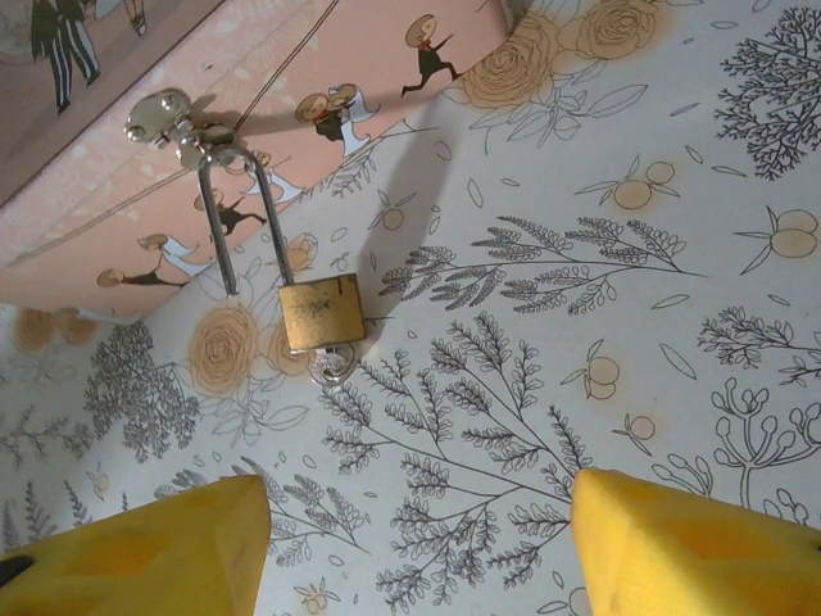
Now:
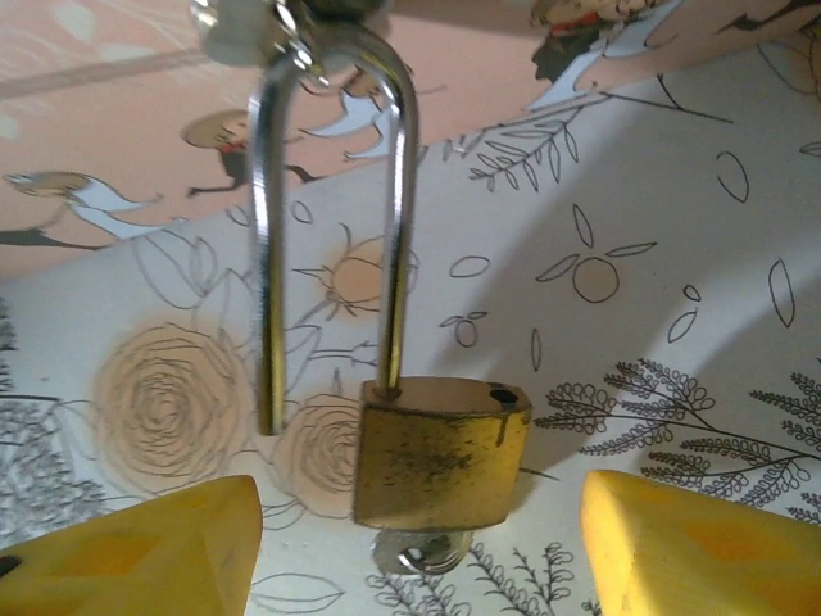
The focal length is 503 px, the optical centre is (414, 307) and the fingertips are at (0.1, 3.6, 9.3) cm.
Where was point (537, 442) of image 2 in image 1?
[381, 302]
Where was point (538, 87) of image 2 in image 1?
[338, 144]
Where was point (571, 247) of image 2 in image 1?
[380, 208]
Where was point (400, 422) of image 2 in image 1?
[292, 291]
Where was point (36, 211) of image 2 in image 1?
[151, 260]
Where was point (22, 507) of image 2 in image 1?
[163, 420]
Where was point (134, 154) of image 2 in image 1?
[180, 219]
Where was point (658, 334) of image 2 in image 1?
[425, 232]
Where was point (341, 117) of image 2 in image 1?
[255, 182]
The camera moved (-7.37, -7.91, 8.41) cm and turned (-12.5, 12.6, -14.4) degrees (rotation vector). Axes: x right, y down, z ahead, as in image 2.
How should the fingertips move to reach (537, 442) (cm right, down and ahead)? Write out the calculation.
Match in image 1: (381, 302)
Lens distortion: small
Without the rotation = (381, 302) rotated by (12.5, -12.6, 14.4) degrees = (281, 165)
Parallax in y = 165 − 442 = -277 px
Pixels from centre = 165 − 307 = -142 px
Depth = (focal length × move down − pixels from centre × move ahead) / parallax = (503 × (-7.91) − (-142) × 8.41) / (-277) = (-3978.73 − (-1194.22)) / (-277) = -2784.51 / (-277) = 10.1 cm
Right of the camera = (x − centre x) × depth / focal length = (537 − 414) × 10.1 / 503 = 2.5 cm
Down from the camera = (y − centre y) × depth / focal length = (442 − 307) × 10.1 / 503 = 2.7 cm
From the fingertips = (right, down, depth) − fingertips = (2.5, 2.7, 10.1) − (0.1, 3.6, 9.3) = (2.4, -0.9, 0.8) cm
If I closed now, would that point be between the fingertips? maybe
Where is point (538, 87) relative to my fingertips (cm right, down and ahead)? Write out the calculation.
Match in image 1: (338, 144)
Lens distortion: small
Without the rotation = (338, 144) rotated by (12.5, -12.6, 14.4) degrees = (271, -33)
Parallax in x = 271 − 538 = -267 px
Pixels from centre = 271 − 414 = -143 px
Depth = (focal length × move right − pixels from centre × move ahead) / parallax = (503 × (-7.37) − (-143) × 8.41) / (-267) = (-3707.11 − (-1202.63)) / (-267) = -2504.48 / (-267) = 9.4 cm
Right of the camera = (x − centre x) × depth / focal length = (538 − 414) × 9.4 / 503 = 2.3 cm
Down from the camera = (y − centre y) × depth / focal length = (87 − 307) × 9.4 / 503 = -4.1 cm
From the fingertips = (right, down, depth) − fingertips = (2.3, -4.1, 9.4) − (0.1, 3.6, 9.3) = (2.2, -7.7, 0.1) cm
If I closed now, would that point be between the fingertips? no
